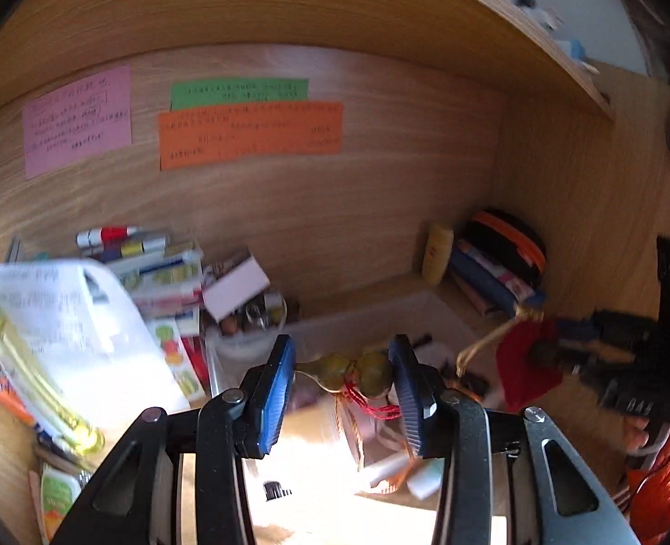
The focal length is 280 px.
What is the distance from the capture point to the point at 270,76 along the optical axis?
0.239 m

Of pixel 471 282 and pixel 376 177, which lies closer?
pixel 376 177

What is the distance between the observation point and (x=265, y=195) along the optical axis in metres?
0.314

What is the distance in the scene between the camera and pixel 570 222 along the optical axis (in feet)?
1.082

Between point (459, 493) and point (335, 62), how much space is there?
1.167 ft

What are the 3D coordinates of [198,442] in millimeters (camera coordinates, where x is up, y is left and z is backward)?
(-44, 36, -57)

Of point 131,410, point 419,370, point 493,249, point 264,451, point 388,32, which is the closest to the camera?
point 264,451

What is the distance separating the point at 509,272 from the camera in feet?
1.286

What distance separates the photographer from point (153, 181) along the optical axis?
244 millimetres

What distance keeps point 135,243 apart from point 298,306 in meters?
0.235

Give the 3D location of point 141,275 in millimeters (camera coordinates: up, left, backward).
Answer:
(-2, 172, -209)

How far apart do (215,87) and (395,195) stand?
0.928ft

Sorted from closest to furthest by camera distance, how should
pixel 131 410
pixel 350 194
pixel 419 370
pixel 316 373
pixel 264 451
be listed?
pixel 264 451, pixel 419 370, pixel 316 373, pixel 131 410, pixel 350 194

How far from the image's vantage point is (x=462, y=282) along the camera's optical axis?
449 mm

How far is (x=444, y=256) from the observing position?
431 millimetres

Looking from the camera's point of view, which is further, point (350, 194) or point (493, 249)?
point (493, 249)

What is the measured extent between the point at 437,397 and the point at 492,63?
13.78 inches

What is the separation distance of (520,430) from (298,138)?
1.051 ft

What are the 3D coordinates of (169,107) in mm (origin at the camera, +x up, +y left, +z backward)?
(163, 166, -211)

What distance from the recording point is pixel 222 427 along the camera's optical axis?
2.52 inches

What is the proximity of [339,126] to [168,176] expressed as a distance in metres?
0.203

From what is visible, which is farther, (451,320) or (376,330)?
(376,330)

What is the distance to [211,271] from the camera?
294mm
